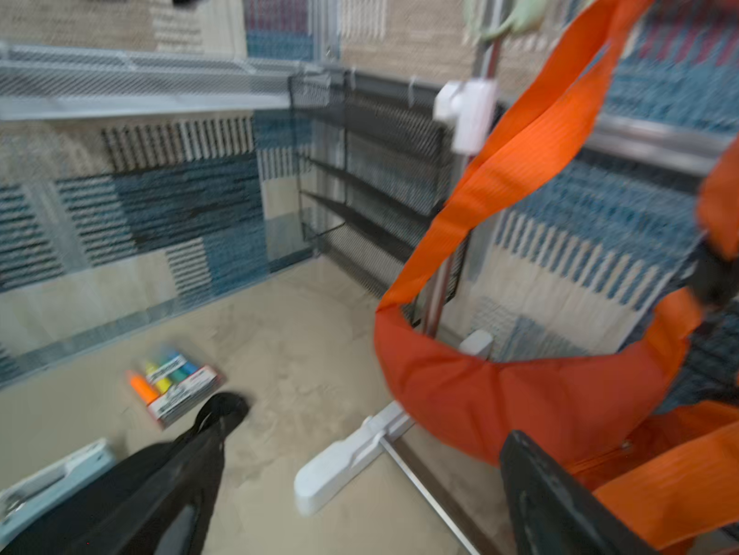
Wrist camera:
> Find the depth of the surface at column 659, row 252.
Roughly 38.1 centimetres.
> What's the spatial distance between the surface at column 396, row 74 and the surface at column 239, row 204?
38.8 centimetres or so.
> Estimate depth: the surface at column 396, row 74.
Looks like 53.4 centimetres.
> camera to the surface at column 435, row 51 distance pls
Looks like 47.4 centimetres.
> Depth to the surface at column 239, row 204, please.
The surface at column 239, row 204 sits about 65.3 centimetres away.
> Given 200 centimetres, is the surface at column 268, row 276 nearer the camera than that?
Yes.
